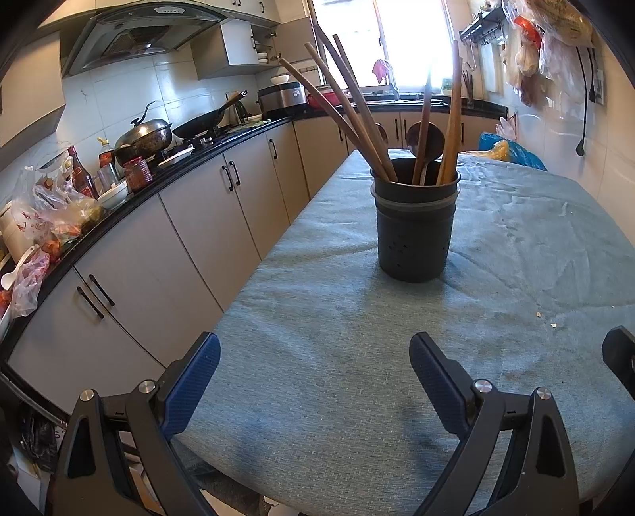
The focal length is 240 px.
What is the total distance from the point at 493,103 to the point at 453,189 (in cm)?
181.0

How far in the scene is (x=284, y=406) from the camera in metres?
0.15

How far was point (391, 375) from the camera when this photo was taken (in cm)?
15.8

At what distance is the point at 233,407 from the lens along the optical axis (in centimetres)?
15.6

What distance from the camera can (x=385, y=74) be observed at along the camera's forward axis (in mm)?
1286

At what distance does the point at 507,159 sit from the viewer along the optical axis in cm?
67.6

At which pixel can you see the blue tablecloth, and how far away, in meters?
[317,357], 0.183 meters

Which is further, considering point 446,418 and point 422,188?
point 422,188

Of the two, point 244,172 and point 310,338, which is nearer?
point 310,338

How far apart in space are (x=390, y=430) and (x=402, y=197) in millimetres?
167

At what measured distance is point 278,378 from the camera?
6.79 inches

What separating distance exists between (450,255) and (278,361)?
0.690 ft

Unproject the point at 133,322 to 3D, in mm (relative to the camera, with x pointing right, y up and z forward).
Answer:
(-607, -191, 633)

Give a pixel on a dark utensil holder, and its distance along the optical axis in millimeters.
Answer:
(414,226), 185 millimeters

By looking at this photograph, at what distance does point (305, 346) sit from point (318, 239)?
15.0 cm

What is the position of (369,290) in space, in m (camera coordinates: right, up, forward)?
(0.051, -0.023, 0.227)

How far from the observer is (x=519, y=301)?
175 millimetres

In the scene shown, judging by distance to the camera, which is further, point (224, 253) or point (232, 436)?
point (224, 253)

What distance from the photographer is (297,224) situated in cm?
34.1
